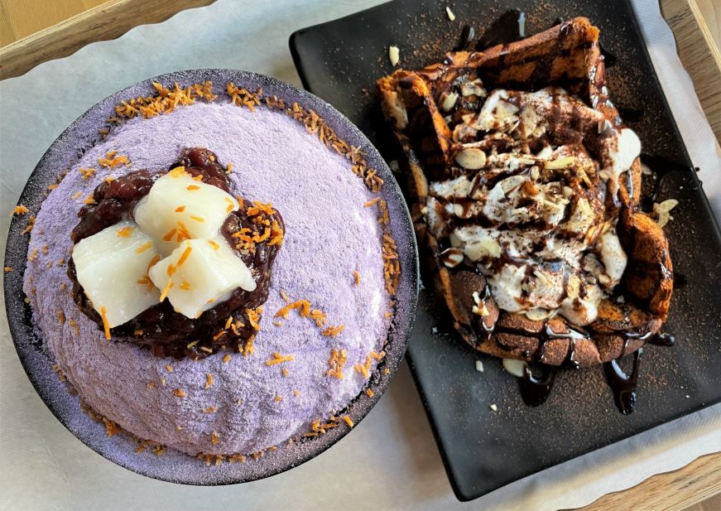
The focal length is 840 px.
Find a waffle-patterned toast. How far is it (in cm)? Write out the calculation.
Position in the image: (531, 199)
Edge pixels: (472, 52), (598, 363)
Size in pixels = sqrt((598 - 472)**2 + (363 - 52)**2) = 336 px
True size ~ 16.8 cm
Depth = focal length * true size / size in pixels = 840 * 16.8 / 336 = 42.0 cm
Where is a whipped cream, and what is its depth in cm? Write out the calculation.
Position in the image: (537, 201)
Edge pixels: (521, 92), (552, 315)
Size in pixels = sqrt((552 - 521)**2 + (315 - 92)**2) = 225 px
True size ~ 11.2 cm
Depth = focal length * true size / size in pixels = 840 * 11.2 / 225 = 41.8 cm
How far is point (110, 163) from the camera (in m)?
0.342
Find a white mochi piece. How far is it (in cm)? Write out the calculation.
Position in the image: (117, 272)
Edge pixels: (110, 227), (124, 322)
Size in pixels = sqrt((124 - 110)**2 + (322 - 227)**2) = 96 px
True size ~ 3.4 cm
Depth = focal length * true size / size in pixels = 840 * 3.4 / 96 = 29.8 cm
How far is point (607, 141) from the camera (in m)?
0.422
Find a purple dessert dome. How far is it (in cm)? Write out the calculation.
Position in the image: (295, 272)
Edge pixels: (117, 421), (340, 156)
Size in pixels = sqrt((340 - 117)**2 + (421 - 156)**2) = 346 px
True size ~ 14.3 cm
Depth = focal length * true size / size in pixels = 840 * 14.3 / 346 = 34.7 cm
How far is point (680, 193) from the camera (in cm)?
45.6
